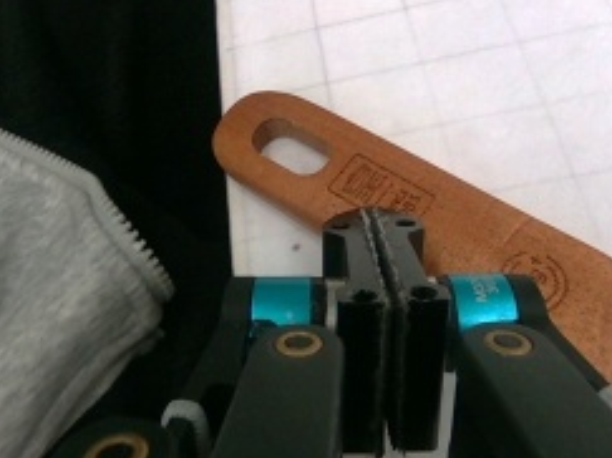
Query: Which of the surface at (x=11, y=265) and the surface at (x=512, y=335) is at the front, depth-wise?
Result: Comparing the surface at (x=11, y=265) and the surface at (x=512, y=335), the smaller distance from the camera belongs to the surface at (x=512, y=335).
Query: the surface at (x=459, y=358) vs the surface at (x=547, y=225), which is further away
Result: Comparing how far the surface at (x=459, y=358) and the surface at (x=547, y=225) are from the camera, the farther is the surface at (x=547, y=225).
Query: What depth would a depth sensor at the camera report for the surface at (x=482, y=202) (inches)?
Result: The camera sees the surface at (x=482, y=202) at a depth of 4.0 inches.
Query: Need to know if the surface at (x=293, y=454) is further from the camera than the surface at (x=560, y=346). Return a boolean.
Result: false
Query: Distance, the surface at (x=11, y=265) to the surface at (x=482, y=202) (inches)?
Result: Taking depth into account, the surface at (x=11, y=265) and the surface at (x=482, y=202) are 5.9 inches apart.
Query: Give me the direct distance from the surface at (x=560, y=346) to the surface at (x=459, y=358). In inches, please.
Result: Going straight from the surface at (x=560, y=346) to the surface at (x=459, y=358) covers 0.6 inches.
